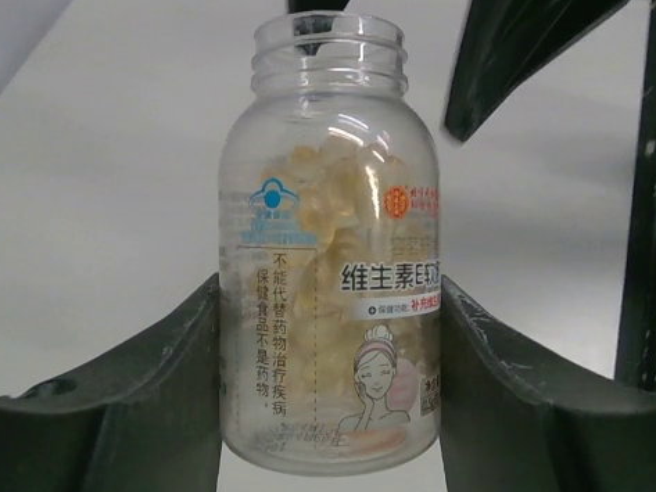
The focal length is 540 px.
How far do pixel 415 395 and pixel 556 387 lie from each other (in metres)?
0.043

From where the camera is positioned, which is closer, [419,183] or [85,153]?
[419,183]

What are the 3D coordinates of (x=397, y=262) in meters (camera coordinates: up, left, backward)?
(-0.003, -0.014, -0.111)

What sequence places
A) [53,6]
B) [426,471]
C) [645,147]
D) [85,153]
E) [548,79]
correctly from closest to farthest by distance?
[426,471] < [645,147] < [548,79] < [85,153] < [53,6]

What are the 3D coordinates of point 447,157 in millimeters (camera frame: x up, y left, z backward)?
(86, -115, -516)

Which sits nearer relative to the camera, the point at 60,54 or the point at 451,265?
the point at 451,265

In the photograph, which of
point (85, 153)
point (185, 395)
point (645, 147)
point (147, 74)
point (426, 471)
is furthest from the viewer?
point (147, 74)

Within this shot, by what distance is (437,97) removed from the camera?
55.1cm

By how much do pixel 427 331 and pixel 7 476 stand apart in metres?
0.083

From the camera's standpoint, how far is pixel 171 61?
630 millimetres

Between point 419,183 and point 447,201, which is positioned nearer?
point 419,183

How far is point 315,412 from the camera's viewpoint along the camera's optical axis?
0.109 metres

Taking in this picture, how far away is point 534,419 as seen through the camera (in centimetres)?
6.2

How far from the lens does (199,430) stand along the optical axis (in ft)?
0.364

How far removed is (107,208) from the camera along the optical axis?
1.796 ft

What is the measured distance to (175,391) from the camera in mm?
96

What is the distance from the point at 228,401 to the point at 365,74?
0.251 ft

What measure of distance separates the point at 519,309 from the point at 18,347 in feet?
1.434

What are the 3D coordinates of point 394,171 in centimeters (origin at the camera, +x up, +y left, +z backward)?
(1.6, -1.4, -11.1)

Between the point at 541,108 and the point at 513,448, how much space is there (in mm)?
521

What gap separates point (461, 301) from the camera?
0.392ft

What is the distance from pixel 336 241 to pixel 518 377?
44 mm

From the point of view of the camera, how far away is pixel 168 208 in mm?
536
